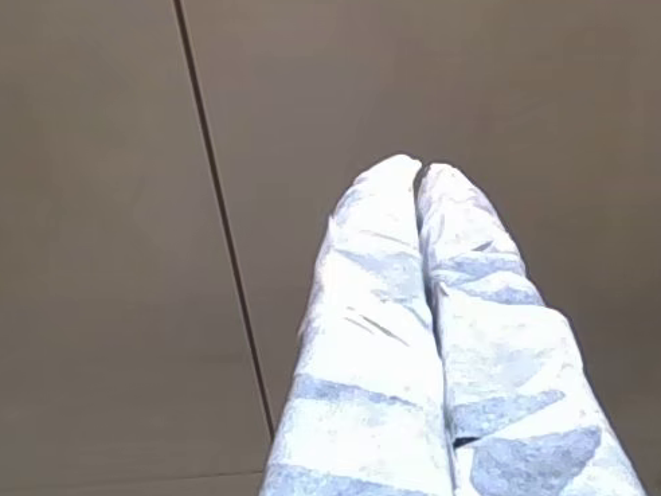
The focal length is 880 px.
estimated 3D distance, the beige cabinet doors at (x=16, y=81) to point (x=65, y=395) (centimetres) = 40.7
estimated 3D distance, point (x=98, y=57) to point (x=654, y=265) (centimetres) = 51.8
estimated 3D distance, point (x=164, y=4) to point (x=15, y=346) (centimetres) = 41.5
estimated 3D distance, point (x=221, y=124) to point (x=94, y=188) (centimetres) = 12.1
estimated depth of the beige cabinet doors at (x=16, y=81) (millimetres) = 617
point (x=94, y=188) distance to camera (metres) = 0.699
